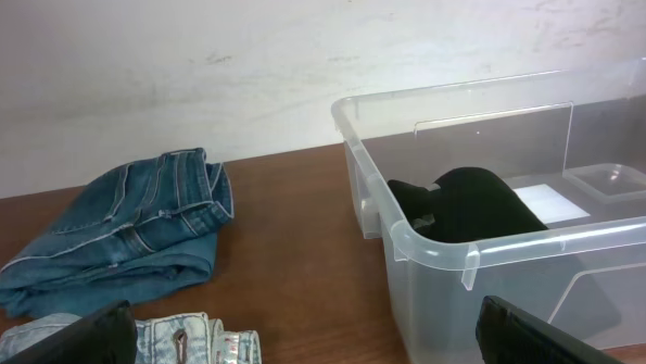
* **the blue garment at column 126, row 249 depth (m):** 0.341
* **forward reach from the jaw tips to the black garment at column 473, row 209 (m):** 0.205
* **the blue garment at column 126, row 249 lateral side vs the fingertips:** left
* **the black garment at column 473, row 209 offset left or right of the gripper (m):** right by 0.147
